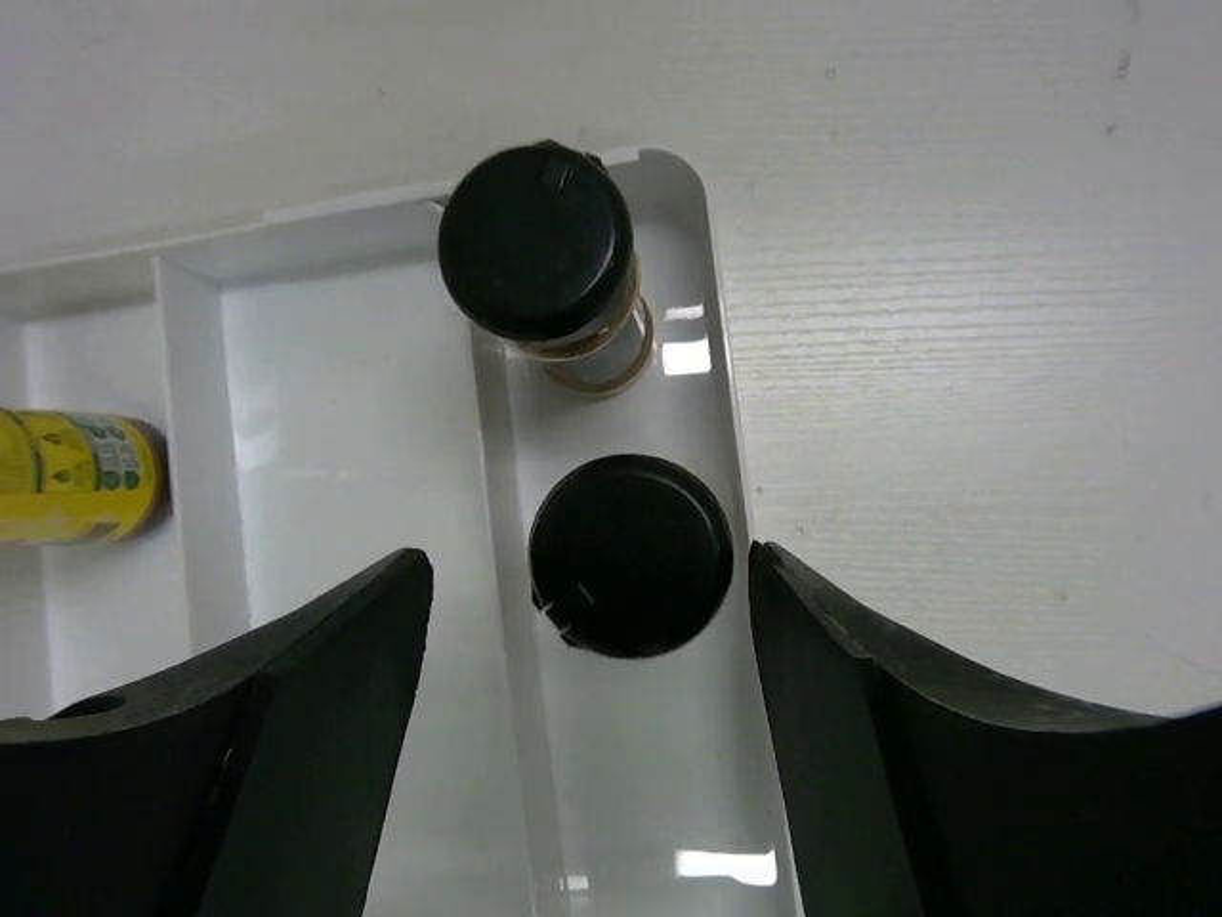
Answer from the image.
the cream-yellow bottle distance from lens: 22 cm
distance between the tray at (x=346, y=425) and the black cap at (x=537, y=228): 14 cm
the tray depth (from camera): 26 cm
